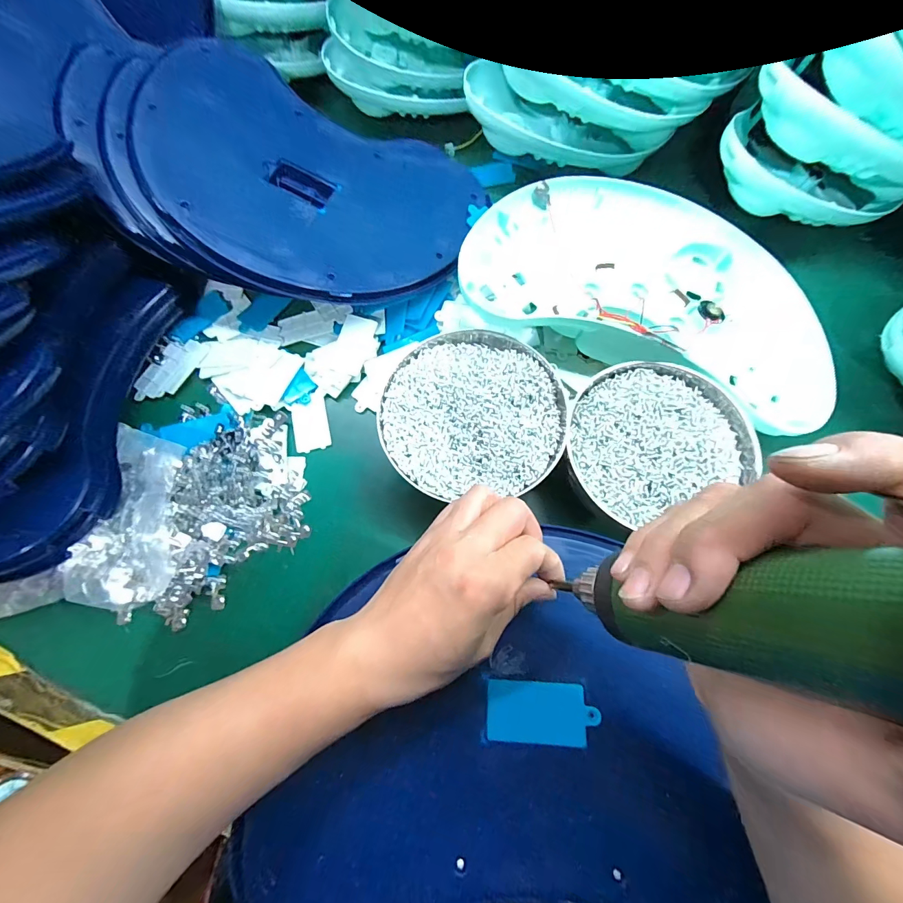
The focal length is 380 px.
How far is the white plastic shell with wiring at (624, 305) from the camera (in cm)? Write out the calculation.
Endpoints: (466, 235), (836, 395)
Real size ≈ 38.9 cm
Size in the image = √((836 - 466)² + (395 - 235)²) = 403 px
Distance from the camera = focal length · real size / size in the image = 380 · 38.9 / 403 = 36.7 cm
